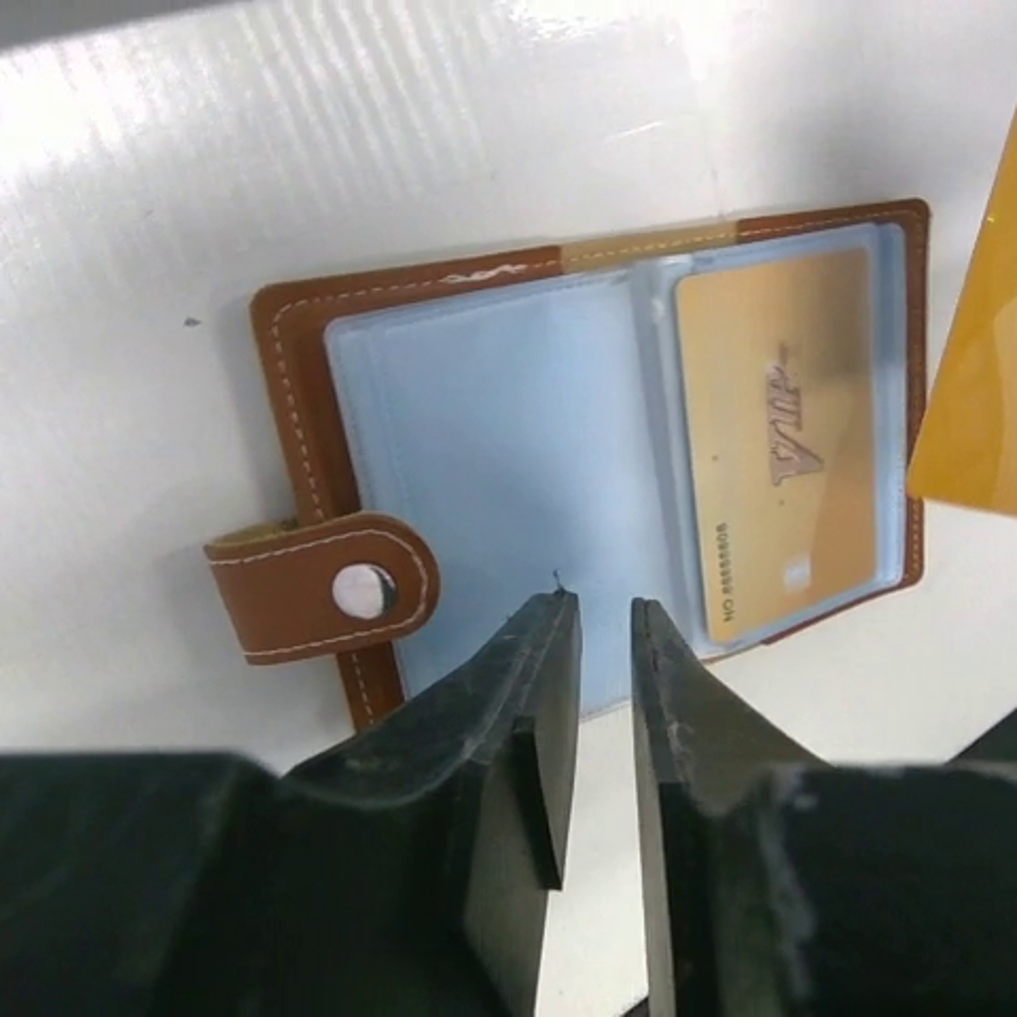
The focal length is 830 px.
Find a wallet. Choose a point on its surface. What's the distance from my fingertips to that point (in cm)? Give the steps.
Where the fingertips would meet: pixel (600, 607), depth ≈ 15.0 cm
Wallet: pixel (670, 414), depth ≈ 17.9 cm
Forward = object depth - fingertip depth = 17.9 - 15.0 = 2.9 cm
Right of the fingertips ≈ 1.4 cm
Down from the fingertips ≈ -3.8 cm
Distance = √(forward² + right² + down²) = √(2.9² + 1.4² + (-3.8)²) = 5.0 cm
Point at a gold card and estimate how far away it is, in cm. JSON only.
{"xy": [774, 337], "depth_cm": 18.6}
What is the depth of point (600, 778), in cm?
20.4
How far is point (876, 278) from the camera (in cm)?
19.7
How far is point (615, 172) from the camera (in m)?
0.164
